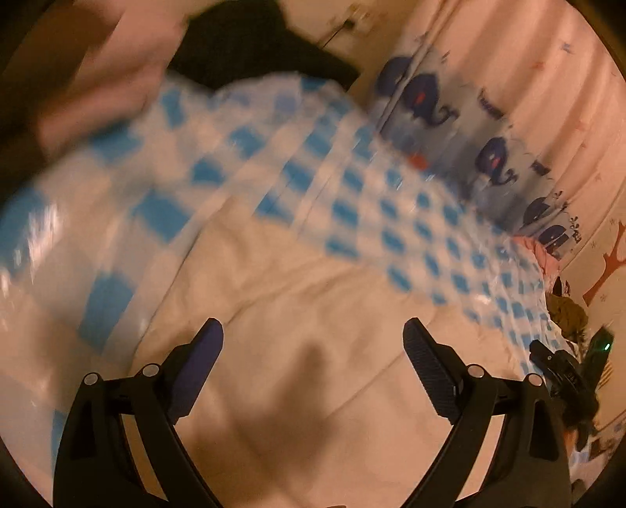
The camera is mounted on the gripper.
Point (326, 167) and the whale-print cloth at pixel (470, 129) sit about 75.1 cm from each other.
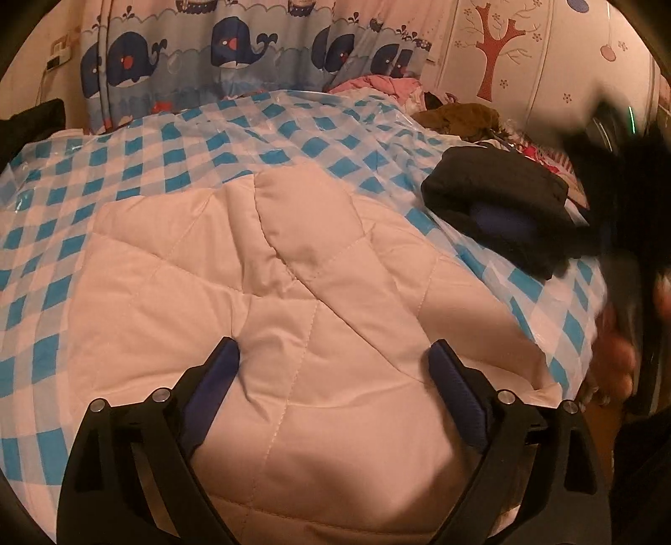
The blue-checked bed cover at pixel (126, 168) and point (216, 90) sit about 49.4 cm from each other.
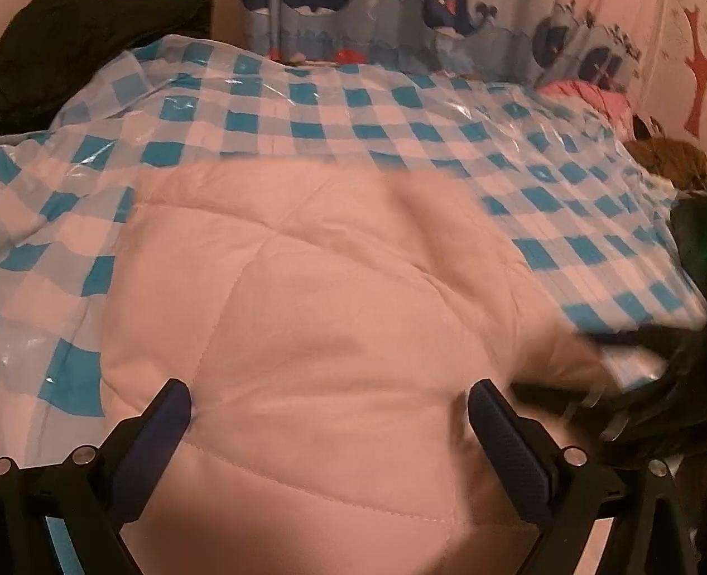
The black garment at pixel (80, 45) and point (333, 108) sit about 52.5 cm from each other.
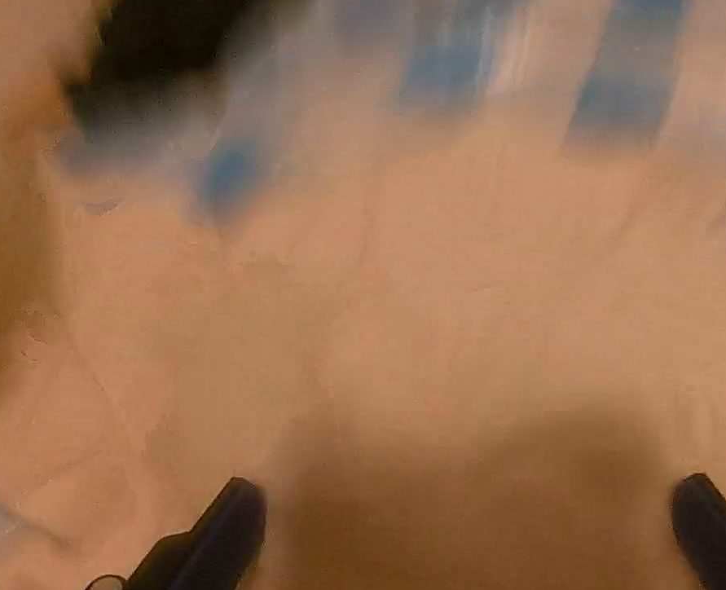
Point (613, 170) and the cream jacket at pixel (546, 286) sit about 9.5 cm from each other.
